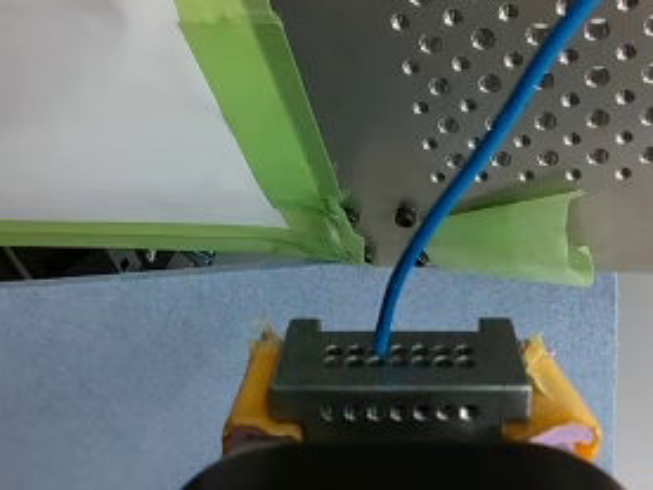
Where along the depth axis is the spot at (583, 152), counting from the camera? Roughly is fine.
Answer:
12 inches
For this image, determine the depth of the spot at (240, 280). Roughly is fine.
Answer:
17 inches
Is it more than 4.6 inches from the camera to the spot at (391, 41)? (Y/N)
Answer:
Y
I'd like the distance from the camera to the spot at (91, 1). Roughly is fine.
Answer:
12 inches
